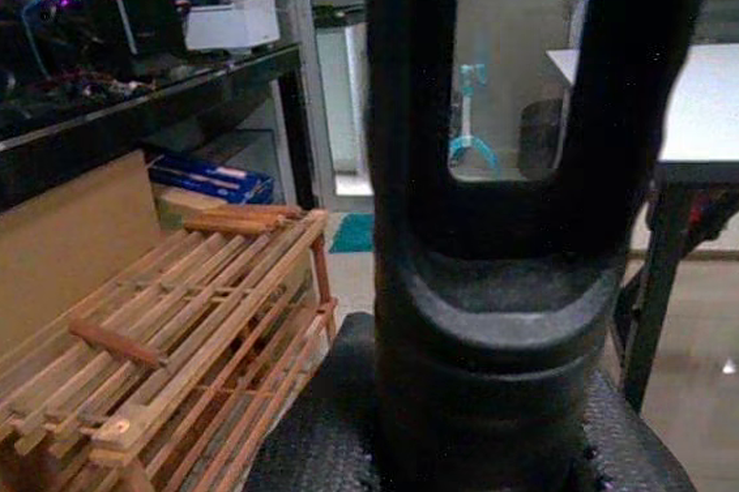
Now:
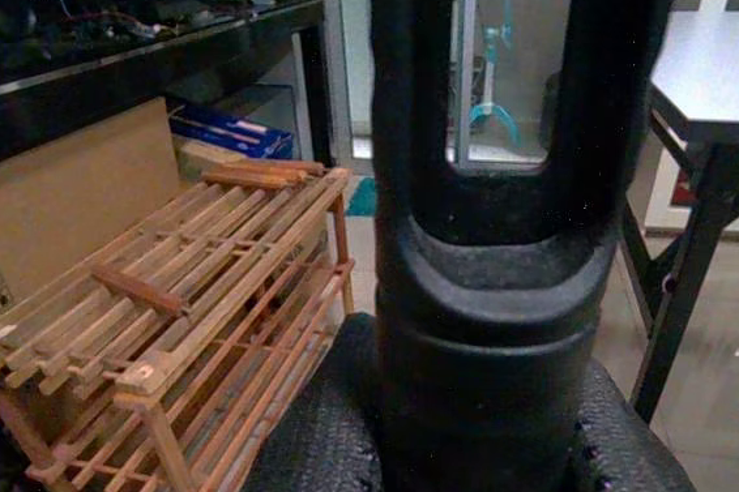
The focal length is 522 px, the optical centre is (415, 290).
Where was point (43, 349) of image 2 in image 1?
[19, 407]
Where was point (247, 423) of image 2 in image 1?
[233, 468]
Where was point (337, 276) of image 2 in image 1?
[320, 315]
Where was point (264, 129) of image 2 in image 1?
[244, 174]
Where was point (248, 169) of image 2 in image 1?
[227, 215]
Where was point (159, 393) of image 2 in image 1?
[136, 448]
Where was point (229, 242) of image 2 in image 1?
[208, 289]
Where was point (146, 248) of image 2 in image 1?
[125, 300]
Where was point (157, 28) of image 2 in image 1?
[133, 84]
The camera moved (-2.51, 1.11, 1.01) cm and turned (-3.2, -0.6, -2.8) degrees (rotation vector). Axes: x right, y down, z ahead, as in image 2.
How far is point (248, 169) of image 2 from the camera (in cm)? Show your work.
Same point in image 1: (227, 215)
Lens distortion: small
Without the rotation = (227, 215) rotated by (3.2, 0.6, 2.8) degrees = (236, 176)
Shift in x = 236 - 248 = -12 px
Pixels from centre = 236 - 415 = -179 px
Depth = (focal length * move right - pixels from centre * move ahead) / shift = (522 * (-2.51) - (-179) * 1.01) / (-12) = (-1310.22 - (-180.79)) / (-12) = -1129.43 / (-12) = 94.1 cm
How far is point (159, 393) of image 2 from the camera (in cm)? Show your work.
Same point in image 1: (136, 448)
Lens distortion: small
Without the rotation = (136, 448) rotated by (3.2, 0.6, 2.8) degrees = (140, 403)
Shift in x = 140 - 159 = -19 px
Pixels from centre = 140 - 415 = -275 px
Depth = (focal length * move right - pixels from centre * move ahead) / shift = (522 * (-2.51) - (-275) * 1.01) / (-19) = (-1310.22 - (-277.75)) / (-19) = -1032.47 / (-19) = 54.3 cm
